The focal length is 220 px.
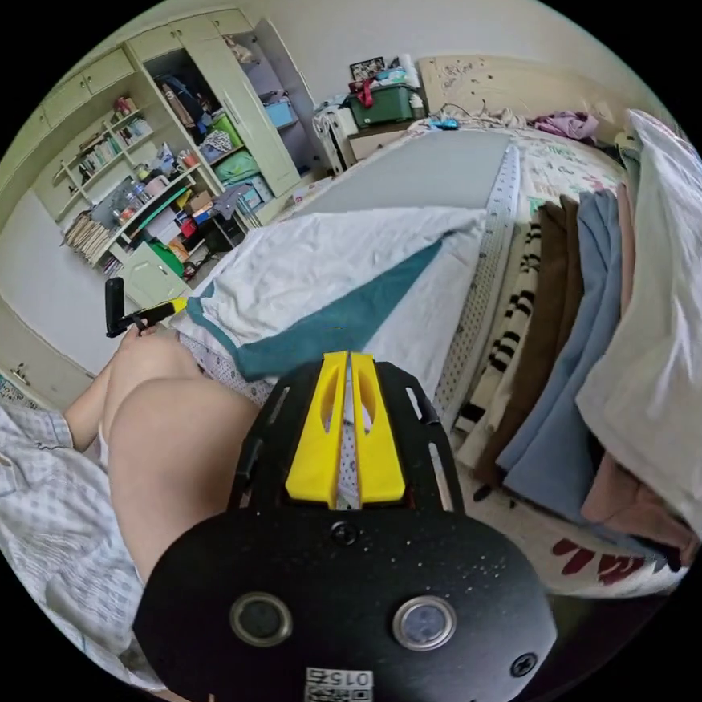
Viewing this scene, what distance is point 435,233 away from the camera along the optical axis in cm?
46.0

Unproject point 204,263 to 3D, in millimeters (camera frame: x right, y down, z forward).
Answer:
(-2433, -1489, 3149)

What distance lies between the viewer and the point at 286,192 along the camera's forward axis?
3.091 metres

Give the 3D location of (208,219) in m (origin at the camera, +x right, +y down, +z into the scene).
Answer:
(-1.879, -1.777, 2.364)

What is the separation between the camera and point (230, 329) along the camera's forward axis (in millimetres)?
469

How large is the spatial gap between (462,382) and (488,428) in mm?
74

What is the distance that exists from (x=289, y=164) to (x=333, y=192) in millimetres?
3252

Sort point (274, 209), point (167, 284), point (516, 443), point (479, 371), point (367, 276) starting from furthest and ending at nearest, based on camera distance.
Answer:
point (274, 209) > point (167, 284) > point (367, 276) > point (479, 371) > point (516, 443)

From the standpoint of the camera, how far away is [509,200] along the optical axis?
1.559 ft

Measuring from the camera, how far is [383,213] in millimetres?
531

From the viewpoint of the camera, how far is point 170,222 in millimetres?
2230

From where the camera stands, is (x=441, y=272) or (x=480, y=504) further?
(x=441, y=272)

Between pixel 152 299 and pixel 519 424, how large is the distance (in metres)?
3.376

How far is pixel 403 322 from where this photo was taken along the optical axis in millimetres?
360

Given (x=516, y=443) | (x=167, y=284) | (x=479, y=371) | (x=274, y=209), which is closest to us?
(x=516, y=443)

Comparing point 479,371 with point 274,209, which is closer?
point 479,371

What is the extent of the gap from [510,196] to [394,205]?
0.366 meters

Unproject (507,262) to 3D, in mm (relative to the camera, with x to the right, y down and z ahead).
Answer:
(310, -178, 369)

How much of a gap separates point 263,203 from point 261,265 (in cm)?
342.3

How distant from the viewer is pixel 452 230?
17.80 inches

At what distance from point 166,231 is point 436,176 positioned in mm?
3387

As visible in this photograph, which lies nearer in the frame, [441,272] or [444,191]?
[441,272]

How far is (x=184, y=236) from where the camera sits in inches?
99.56
